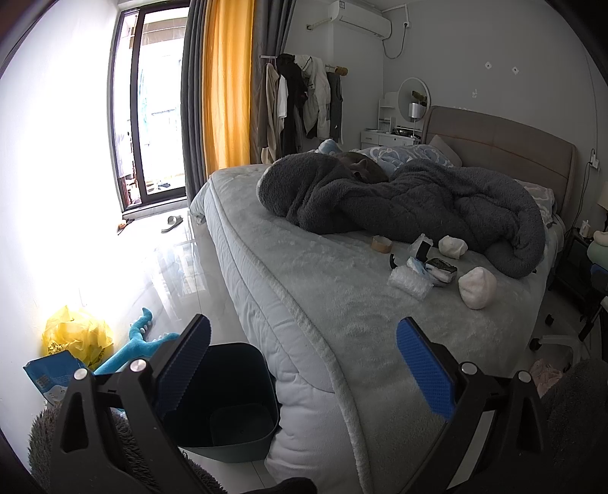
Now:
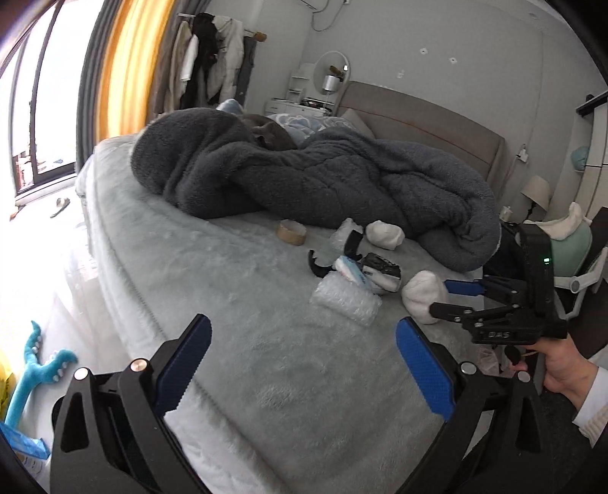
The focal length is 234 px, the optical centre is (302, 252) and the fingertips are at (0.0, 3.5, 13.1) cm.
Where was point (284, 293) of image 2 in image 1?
[370, 279]
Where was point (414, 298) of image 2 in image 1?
[464, 287]
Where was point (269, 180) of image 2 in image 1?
[364, 207]
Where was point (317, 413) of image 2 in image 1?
[378, 342]
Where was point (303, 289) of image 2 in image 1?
[383, 278]
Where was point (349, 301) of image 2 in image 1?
[410, 282]
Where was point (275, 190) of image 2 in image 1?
[369, 214]
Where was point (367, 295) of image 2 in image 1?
[422, 280]
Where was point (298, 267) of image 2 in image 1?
[383, 266]
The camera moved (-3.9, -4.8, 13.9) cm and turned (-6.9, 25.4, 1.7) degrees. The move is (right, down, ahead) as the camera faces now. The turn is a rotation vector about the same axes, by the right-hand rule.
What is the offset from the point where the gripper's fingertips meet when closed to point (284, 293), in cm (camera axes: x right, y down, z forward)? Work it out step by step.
In image 1: (370, 279)
Lens distortion: small
With the camera's turn undone = (370, 279) rotated by (6.9, -25.4, -1.7) degrees = (264, 249)
Disparity in y = 249 − 293 = -44 px
Pixels from centre = 249 − 252 = -3 px
Depth = (focal length × move down − pixels from centre × move ahead) ÷ disparity = (234 × (-4.8) − (-3) × 13.9) ÷ (-44) = (-1123.2 − (-41.7)) ÷ (-44) = -1081.5 ÷ (-44) = 24.6 cm
Right of the camera = (x − centre x) × depth ÷ focal length = (284 − 302) × 24.6 ÷ 234 = -1.9 cm
Down from the camera = (y − centre y) × depth ÷ focal length = (293 − 252) × 24.6 ÷ 234 = 4.3 cm
From the fingertips = (right, down, depth) − fingertips = (-1.9, 4.3, 24.6) − (0.0, 3.5, 13.1) = (-1.9, 0.8, 11.5) cm
Is that point where the fingertips would close? no
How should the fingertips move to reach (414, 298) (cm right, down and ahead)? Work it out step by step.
In image 1: (464, 287)
Lens distortion: too large to triangulate
Depth ≈ 26.4 cm
Right of the camera ≈ 14.0 cm
Down from the camera ≈ 5.8 cm
From the fingertips = (right, down, depth) − fingertips = (14.0, 5.8, 26.4) − (0.0, 3.5, 13.1) = (14.0, 2.3, 13.3) cm
Is that point where the fingertips would close? no
